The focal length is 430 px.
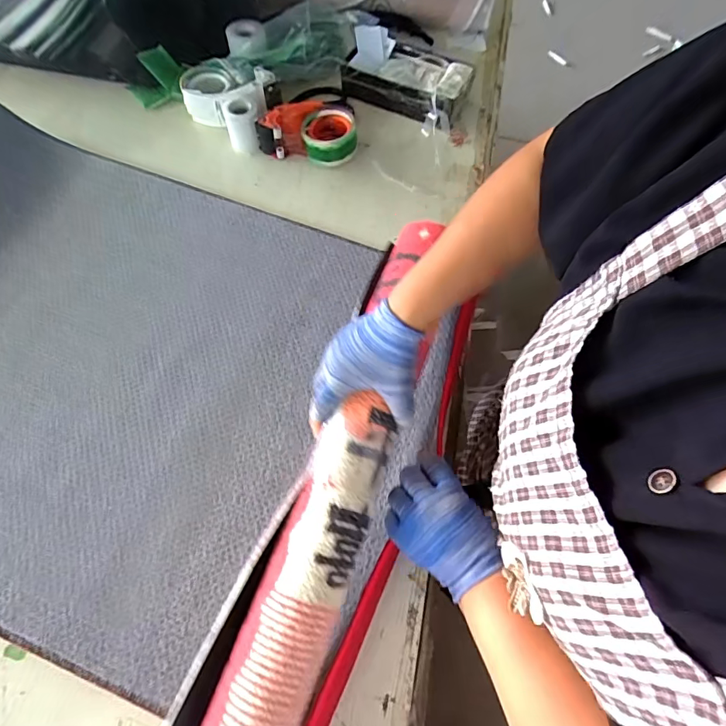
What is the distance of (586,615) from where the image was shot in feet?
0.73

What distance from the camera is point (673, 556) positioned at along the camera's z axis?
19.2 cm

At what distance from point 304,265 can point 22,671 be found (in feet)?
1.75

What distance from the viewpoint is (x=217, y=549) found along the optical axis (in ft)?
1.50

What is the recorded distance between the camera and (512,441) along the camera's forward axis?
291 mm

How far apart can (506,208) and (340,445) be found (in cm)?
26.6

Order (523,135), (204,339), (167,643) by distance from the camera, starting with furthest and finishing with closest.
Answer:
1. (523,135)
2. (204,339)
3. (167,643)

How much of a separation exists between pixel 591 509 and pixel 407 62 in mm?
737

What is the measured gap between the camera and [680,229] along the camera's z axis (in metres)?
0.21

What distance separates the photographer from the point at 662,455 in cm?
20.6

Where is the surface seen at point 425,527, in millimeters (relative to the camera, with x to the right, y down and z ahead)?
(58, 154, 402)

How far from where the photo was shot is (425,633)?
0.45m

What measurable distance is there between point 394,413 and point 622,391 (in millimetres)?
229

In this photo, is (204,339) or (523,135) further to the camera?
(523,135)

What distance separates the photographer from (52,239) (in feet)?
1.94

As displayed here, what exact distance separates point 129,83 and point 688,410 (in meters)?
0.85

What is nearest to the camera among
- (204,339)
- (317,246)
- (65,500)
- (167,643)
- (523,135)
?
(167,643)

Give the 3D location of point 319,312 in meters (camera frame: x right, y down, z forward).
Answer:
(-0.058, -0.069, 0.582)

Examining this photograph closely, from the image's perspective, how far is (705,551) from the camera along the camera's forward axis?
179 mm

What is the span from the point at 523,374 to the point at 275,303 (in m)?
0.38

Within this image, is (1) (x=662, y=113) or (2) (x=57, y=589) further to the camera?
(2) (x=57, y=589)

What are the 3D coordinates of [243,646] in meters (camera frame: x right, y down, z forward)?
(-0.100, 0.238, 0.360)
